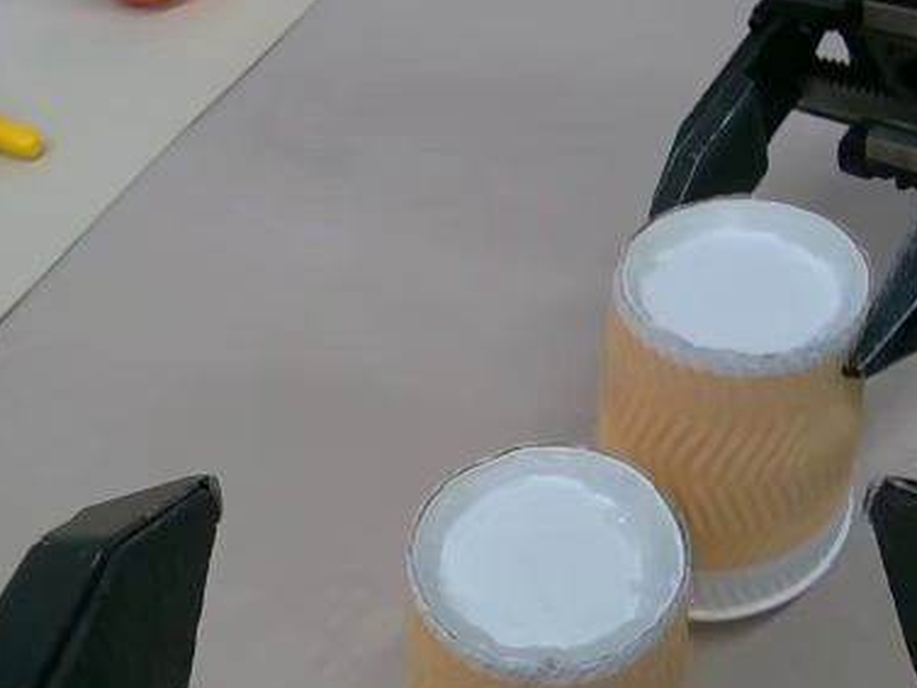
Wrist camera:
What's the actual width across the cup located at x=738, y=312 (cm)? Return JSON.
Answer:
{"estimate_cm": 5.7}
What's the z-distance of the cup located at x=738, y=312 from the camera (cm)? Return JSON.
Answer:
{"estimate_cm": 20.5}
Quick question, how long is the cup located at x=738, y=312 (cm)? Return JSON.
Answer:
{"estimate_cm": 10.4}
